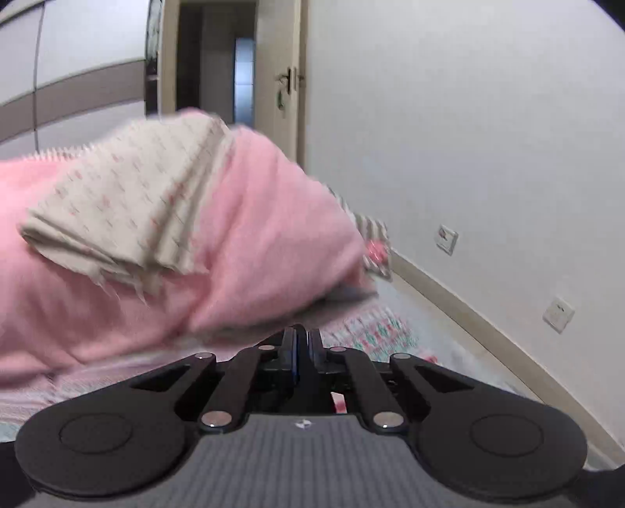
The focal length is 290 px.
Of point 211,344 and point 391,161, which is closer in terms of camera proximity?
point 211,344

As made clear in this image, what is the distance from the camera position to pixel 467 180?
33.60 inches

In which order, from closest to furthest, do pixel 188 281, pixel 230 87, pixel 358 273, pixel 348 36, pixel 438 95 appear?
1. pixel 188 281
2. pixel 358 273
3. pixel 438 95
4. pixel 348 36
5. pixel 230 87

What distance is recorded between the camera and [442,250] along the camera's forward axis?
1.032 metres

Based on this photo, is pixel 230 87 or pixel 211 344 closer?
pixel 211 344

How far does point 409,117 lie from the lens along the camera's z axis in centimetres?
101.0

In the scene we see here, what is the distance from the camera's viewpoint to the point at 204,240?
31.5cm

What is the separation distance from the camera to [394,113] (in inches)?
42.49

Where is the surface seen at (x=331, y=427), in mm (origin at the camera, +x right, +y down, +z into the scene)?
(6, 33, 55)

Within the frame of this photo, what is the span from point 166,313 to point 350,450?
0.296 m

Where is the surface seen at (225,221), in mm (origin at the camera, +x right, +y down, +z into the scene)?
(-91, -56, 331)

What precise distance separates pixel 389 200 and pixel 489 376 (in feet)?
3.572

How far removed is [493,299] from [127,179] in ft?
3.434

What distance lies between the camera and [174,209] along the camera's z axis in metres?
0.307

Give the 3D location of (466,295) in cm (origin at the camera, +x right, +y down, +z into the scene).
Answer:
(60.1, 9.4, 96.1)

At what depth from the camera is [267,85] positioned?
198.6cm

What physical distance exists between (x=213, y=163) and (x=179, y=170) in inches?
2.02

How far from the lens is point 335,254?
35.3 centimetres

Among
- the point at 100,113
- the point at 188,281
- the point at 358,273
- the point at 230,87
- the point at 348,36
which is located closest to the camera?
the point at 188,281

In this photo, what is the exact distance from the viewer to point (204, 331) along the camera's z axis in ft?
1.047

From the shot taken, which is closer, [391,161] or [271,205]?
[271,205]

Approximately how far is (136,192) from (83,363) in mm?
217

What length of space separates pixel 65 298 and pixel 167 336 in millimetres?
133
